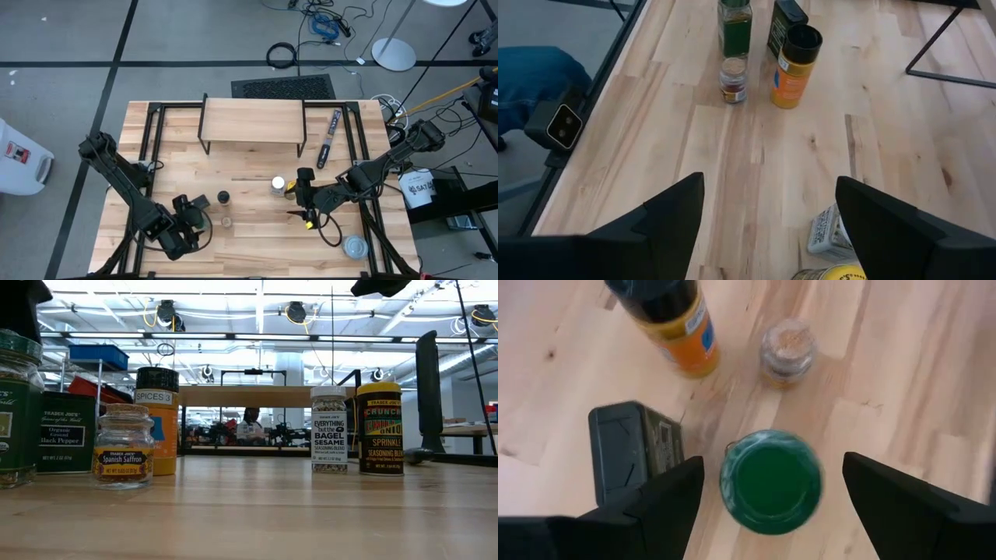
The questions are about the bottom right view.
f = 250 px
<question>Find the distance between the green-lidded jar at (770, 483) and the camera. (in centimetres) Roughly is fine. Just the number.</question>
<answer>11</answer>
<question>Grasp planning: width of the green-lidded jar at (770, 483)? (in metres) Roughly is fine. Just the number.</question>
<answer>0.05</answer>
